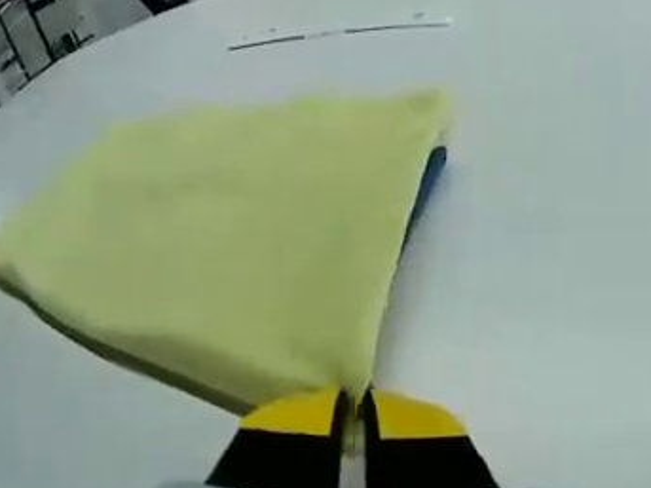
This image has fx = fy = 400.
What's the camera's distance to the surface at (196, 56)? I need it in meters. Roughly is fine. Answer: approximately 0.53 m
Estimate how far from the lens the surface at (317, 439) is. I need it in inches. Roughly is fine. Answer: approximately 3 in
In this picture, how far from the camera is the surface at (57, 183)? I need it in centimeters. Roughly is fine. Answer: approximately 31 cm
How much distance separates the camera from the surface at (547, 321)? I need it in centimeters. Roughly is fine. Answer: approximately 13 cm
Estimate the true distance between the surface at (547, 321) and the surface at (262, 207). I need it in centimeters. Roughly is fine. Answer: approximately 14 cm
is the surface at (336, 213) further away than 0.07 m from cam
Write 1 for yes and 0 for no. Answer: 1
